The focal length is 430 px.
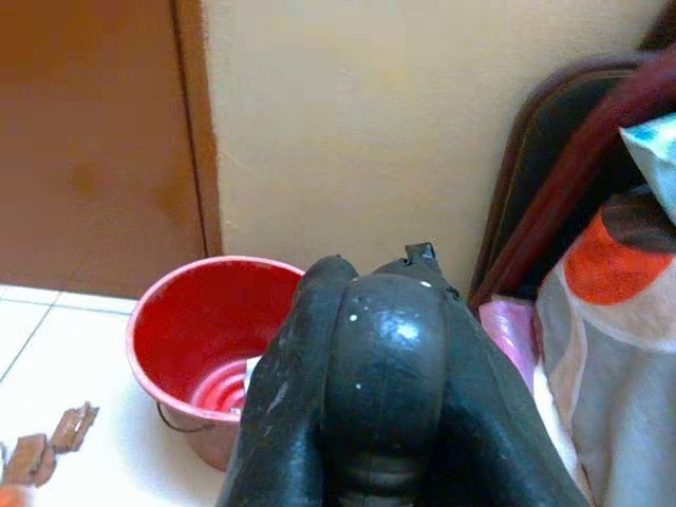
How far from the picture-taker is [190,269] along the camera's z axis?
675 millimetres

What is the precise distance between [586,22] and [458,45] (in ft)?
0.46

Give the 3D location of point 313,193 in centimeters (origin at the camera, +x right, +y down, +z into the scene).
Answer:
(-4.2, -8.6, 70.1)

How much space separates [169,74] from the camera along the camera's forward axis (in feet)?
1.93

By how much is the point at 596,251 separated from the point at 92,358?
88.0 cm

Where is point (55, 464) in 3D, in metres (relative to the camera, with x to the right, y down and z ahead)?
(-0.470, 0.362, 0.707)

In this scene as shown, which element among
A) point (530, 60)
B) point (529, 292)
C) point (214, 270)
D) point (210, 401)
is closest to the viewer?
point (530, 60)

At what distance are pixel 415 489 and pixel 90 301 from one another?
103.3 centimetres

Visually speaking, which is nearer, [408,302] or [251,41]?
[408,302]

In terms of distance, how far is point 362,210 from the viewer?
0.71 m

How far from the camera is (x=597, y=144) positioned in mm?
452

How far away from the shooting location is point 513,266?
588 millimetres

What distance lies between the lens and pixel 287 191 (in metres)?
0.70

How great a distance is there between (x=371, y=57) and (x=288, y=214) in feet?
0.98

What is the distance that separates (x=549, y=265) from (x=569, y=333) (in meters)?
0.11

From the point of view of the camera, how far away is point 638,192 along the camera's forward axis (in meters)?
0.44

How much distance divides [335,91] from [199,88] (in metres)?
0.19

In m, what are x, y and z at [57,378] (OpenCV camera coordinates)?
(-0.534, 0.251, 0.808)

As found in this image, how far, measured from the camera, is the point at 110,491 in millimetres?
689

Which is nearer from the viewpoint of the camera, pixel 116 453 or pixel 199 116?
pixel 199 116

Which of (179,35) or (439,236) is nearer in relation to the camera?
(179,35)

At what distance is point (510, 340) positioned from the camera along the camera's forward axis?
0.56 m

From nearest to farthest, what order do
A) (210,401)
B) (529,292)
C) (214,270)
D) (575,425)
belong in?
(575,425) < (529,292) < (214,270) < (210,401)
